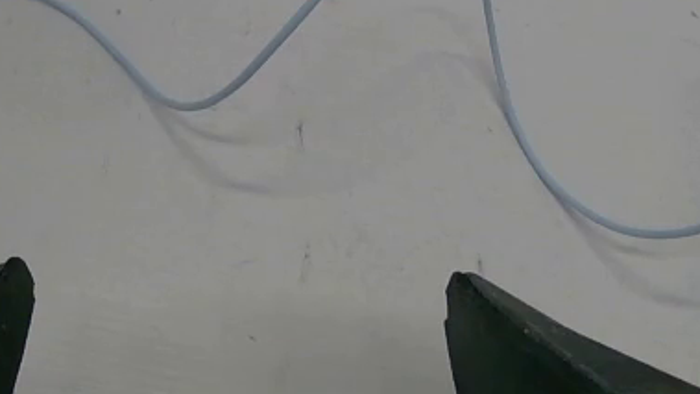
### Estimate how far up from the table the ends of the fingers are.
~8.9 cm

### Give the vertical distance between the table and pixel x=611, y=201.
~0.0 cm

